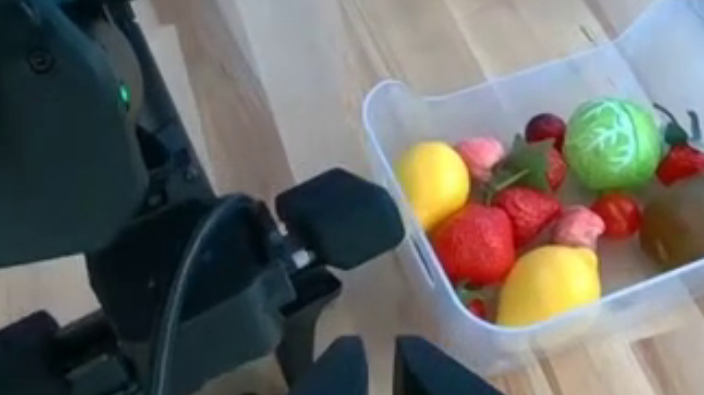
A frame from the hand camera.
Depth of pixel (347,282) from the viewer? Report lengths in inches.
~14.8 inches
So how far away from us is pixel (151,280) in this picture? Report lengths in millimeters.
~236 millimeters
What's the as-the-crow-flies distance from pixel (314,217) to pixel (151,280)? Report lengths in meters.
~0.061 meters
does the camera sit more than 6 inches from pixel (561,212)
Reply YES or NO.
YES
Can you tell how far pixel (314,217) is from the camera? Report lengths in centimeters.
~25.4 centimeters
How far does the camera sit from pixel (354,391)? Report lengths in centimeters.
~8.3 centimeters
